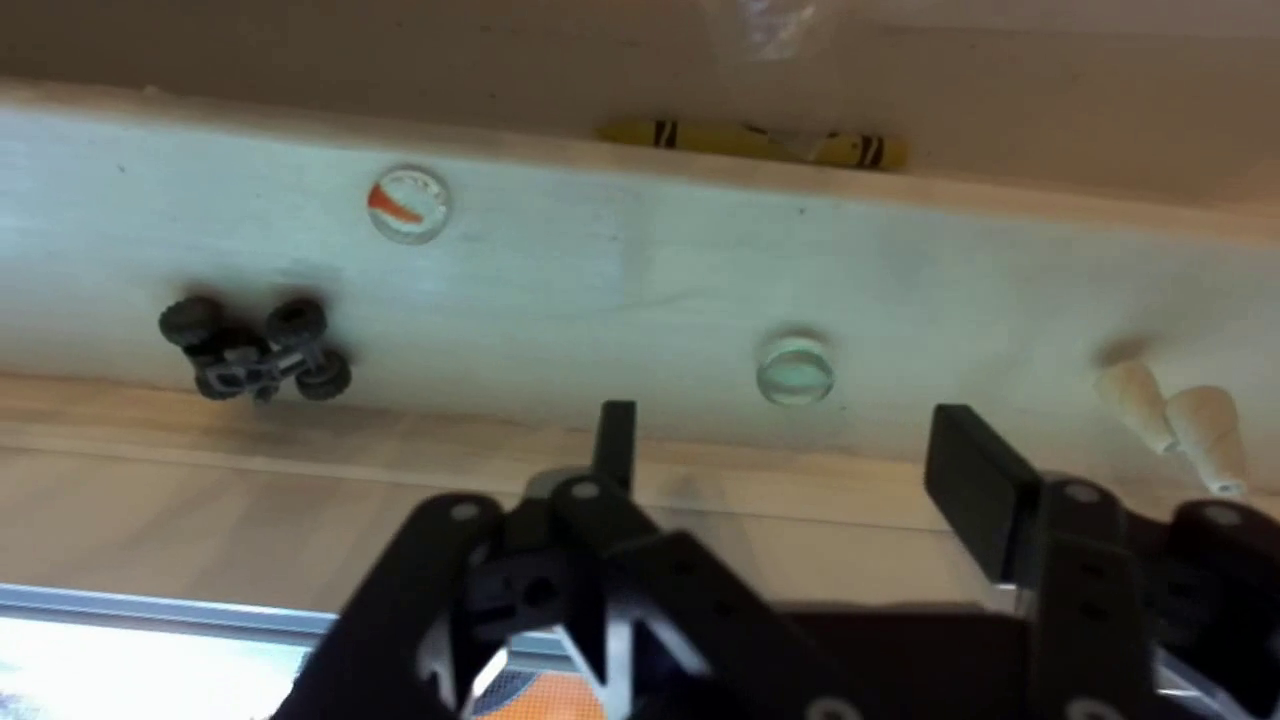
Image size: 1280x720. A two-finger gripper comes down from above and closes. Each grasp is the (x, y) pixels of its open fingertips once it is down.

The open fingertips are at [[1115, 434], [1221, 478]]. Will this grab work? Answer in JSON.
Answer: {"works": false, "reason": "misses"}

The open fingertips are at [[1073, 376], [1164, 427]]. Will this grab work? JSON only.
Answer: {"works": true}

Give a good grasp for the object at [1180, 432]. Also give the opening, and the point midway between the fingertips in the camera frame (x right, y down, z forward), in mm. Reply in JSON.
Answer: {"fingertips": [[1128, 350], [1235, 367]], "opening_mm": 27, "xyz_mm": [123, -1, 168]}

